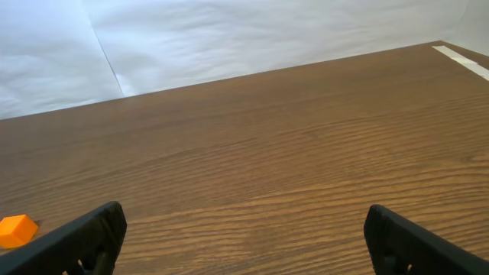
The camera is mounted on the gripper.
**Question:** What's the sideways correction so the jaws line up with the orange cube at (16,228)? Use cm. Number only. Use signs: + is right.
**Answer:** -26.8

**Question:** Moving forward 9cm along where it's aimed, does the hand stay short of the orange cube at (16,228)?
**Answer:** yes

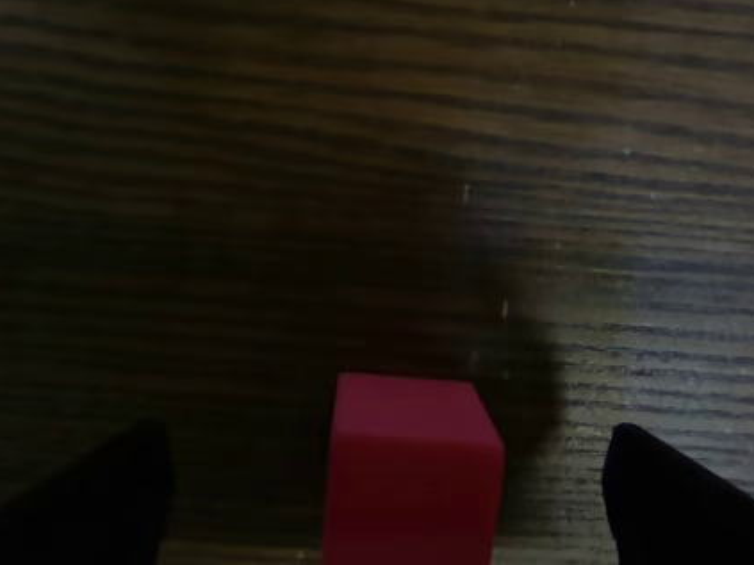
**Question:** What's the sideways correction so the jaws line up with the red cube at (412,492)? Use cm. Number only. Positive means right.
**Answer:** 0.5

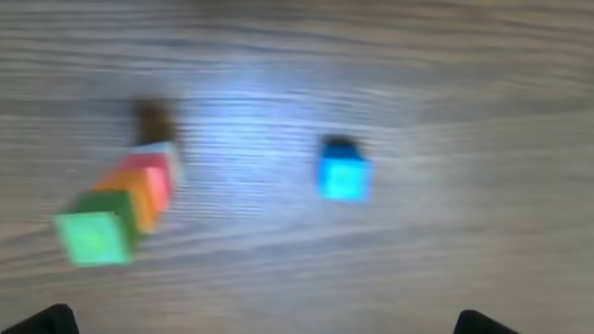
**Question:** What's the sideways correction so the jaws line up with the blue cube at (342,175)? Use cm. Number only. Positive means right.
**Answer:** 4.5

